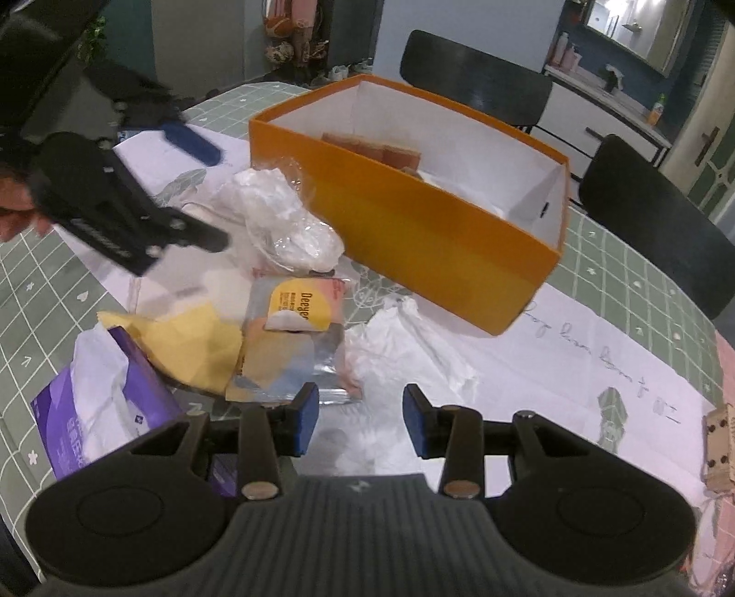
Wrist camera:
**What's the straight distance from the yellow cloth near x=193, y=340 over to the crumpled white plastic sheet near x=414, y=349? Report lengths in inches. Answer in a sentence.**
The actual distance between the yellow cloth near x=193, y=340 and the crumpled white plastic sheet near x=414, y=349 is close to 6.9in.

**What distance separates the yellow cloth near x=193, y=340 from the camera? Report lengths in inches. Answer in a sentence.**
The yellow cloth near x=193, y=340 has a depth from the camera of 9.2in.

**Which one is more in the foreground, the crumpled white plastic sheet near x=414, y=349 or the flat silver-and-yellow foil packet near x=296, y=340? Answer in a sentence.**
Of the flat silver-and-yellow foil packet near x=296, y=340 and the crumpled white plastic sheet near x=414, y=349, the one nearer the lens is the flat silver-and-yellow foil packet.

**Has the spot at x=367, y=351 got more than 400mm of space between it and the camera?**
No

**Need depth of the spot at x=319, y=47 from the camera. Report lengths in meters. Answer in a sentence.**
From where the picture was taken, the spot at x=319, y=47 is about 2.241m away.

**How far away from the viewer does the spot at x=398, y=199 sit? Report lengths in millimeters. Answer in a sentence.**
In camera coordinates, the spot at x=398, y=199 has a depth of 260mm.

